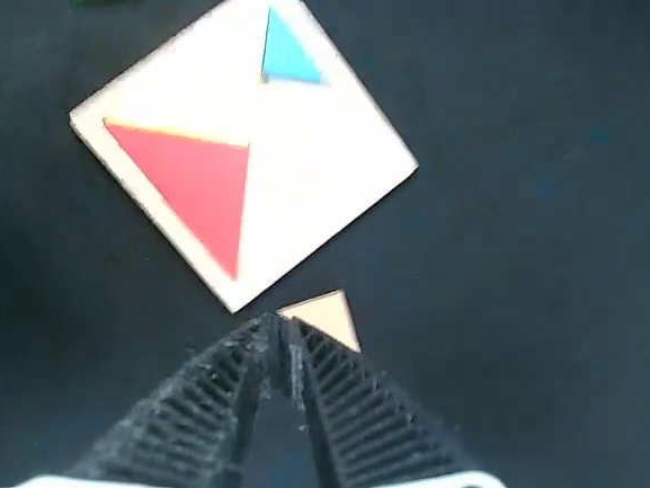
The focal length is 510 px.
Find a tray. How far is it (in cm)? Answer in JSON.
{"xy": [320, 148], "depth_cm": 26.1}
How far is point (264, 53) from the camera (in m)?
0.252
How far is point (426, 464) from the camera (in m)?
0.085
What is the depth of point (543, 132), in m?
0.286
